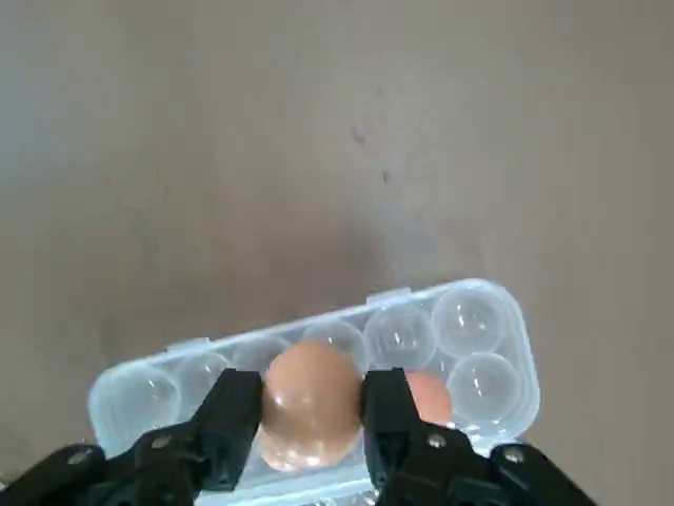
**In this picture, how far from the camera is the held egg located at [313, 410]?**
~12.6 centimeters

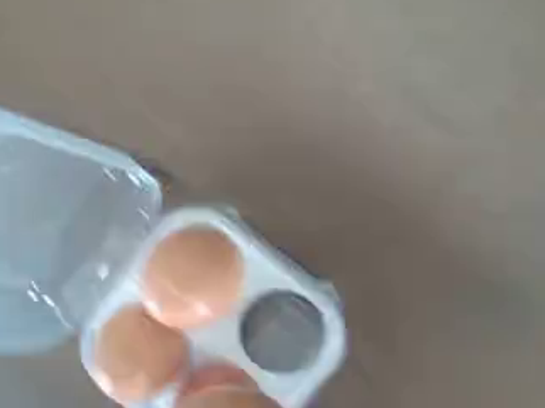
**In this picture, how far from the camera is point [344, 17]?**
~30.2 centimeters

